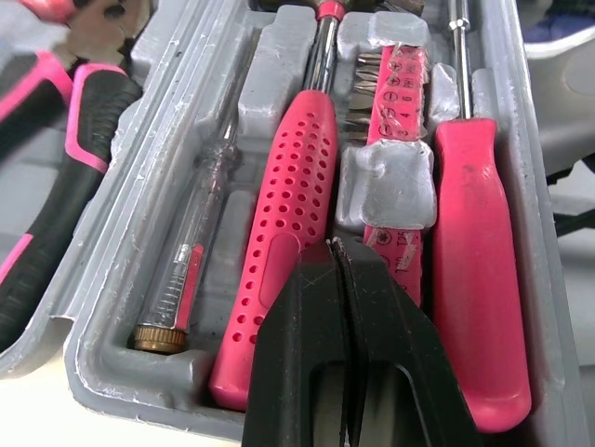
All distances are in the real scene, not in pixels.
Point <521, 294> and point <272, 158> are eight centimetres apart.
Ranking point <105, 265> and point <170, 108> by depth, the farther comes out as point <170, 108>.
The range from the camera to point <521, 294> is nine centimetres.
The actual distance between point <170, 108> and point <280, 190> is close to five centimetres.
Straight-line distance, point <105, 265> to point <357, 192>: seven centimetres.
